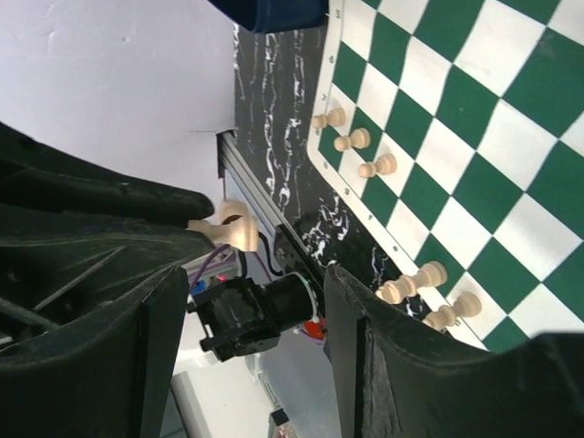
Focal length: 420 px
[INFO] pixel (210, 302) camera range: 45 cm
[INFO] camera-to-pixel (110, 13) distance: 48 cm
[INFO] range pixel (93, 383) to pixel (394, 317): 6 cm
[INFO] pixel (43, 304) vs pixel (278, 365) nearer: pixel (43, 304)
